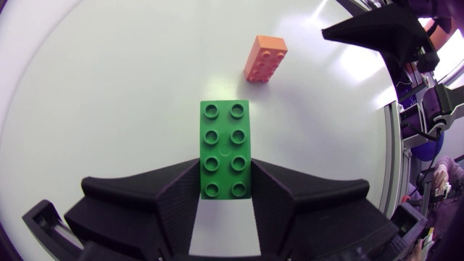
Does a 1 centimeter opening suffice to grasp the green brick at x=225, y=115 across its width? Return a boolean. false
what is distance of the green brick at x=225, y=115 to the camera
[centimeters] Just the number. 10.0
